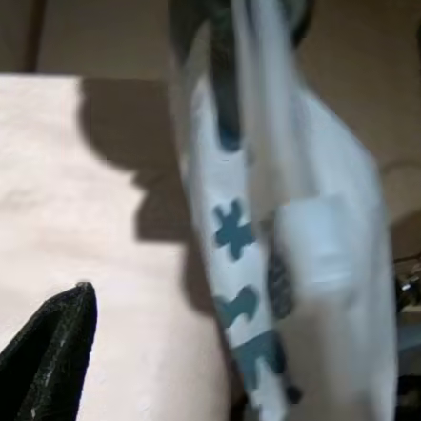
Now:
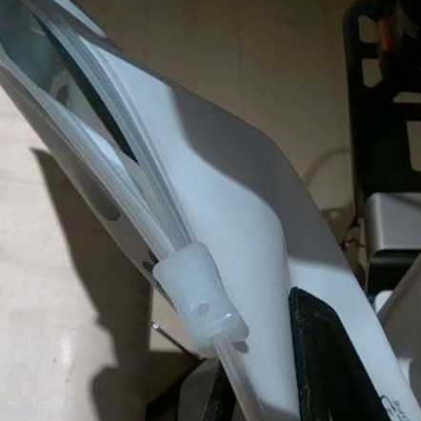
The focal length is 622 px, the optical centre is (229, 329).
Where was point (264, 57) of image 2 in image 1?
[324, 81]
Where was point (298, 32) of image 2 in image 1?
[358, 56]
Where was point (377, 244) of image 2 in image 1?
out of view
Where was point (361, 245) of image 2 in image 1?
out of view
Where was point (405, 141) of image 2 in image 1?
out of view
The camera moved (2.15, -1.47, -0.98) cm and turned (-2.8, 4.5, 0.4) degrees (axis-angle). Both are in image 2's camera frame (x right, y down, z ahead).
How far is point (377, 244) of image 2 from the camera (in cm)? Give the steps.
Match in image 1: out of view, so can't triangulate
Depth by eye ≈ 48.0 cm
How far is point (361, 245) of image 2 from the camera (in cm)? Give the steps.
Match in image 1: out of view, so can't triangulate
Depth by eye ≈ 51.5 cm
